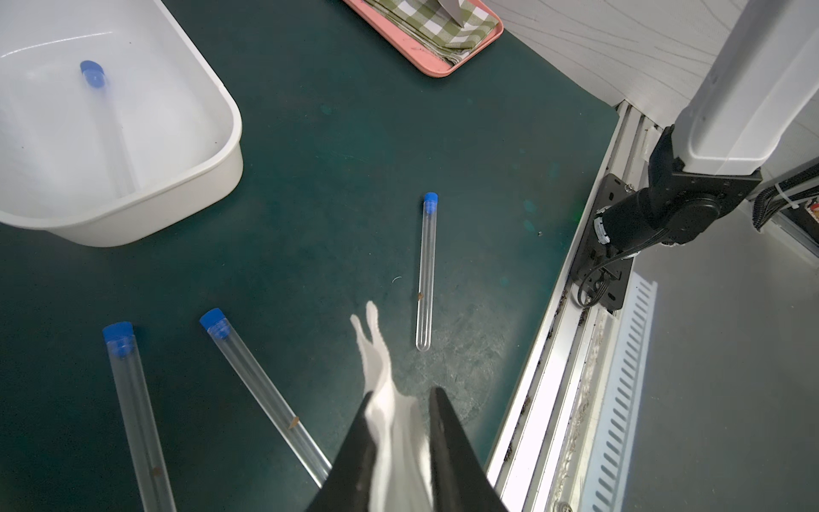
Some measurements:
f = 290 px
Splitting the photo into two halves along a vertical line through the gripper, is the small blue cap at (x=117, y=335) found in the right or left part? Left
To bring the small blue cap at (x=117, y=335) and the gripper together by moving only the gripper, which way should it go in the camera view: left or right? Left
